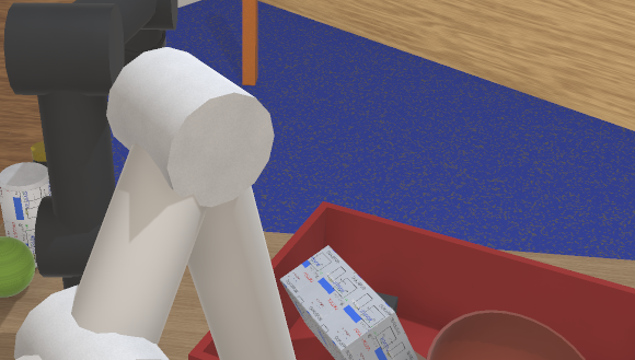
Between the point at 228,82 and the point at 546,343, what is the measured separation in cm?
61.9

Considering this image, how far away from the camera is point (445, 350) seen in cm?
91.0

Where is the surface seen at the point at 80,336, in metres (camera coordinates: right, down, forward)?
(-0.104, 0.069, 0.387)

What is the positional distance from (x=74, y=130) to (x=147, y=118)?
1.393 ft

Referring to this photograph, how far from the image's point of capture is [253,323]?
486 mm

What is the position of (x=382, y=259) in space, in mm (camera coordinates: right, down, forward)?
(75, 93, 1045)

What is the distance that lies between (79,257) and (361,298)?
279 millimetres

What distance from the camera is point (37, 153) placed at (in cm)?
112.5

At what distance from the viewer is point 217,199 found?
0.42 meters

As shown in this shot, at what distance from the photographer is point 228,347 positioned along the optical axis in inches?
19.64

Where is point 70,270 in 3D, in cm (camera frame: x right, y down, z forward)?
(-24.4, 9.0, 87.1)

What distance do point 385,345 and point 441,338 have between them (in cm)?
6.6

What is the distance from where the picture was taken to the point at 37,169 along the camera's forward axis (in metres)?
1.09

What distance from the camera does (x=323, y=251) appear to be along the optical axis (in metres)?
0.95

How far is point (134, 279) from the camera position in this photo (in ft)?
1.29

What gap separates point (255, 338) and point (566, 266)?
0.76 m

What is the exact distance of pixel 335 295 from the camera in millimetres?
892
